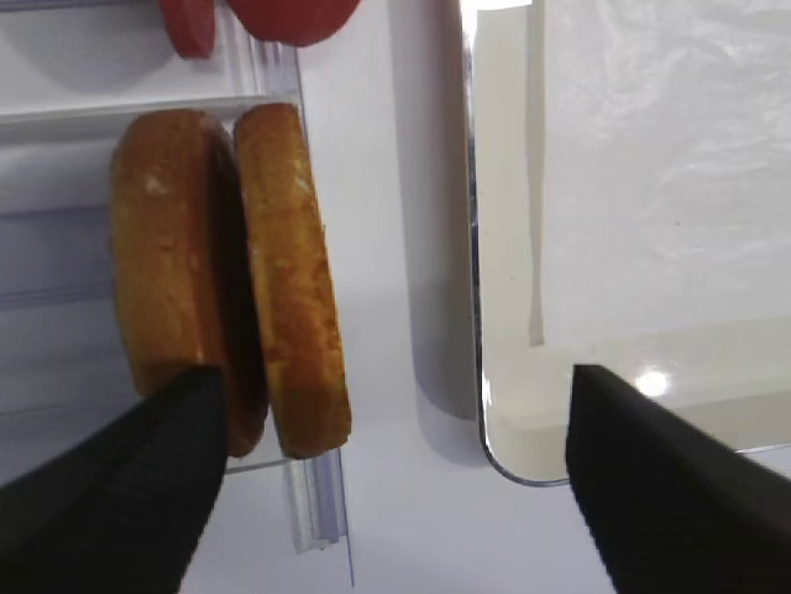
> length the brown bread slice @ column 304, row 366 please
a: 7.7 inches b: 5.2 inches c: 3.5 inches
c
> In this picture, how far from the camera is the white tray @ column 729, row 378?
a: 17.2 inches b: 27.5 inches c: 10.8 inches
c
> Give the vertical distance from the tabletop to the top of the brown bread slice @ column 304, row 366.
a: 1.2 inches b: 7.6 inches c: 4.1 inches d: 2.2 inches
c
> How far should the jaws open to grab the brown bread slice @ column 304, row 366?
0.7 inches.
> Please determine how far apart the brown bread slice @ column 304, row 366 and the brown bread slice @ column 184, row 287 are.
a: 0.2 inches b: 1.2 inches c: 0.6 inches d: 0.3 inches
b
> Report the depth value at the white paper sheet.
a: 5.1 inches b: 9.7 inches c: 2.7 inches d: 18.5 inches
b
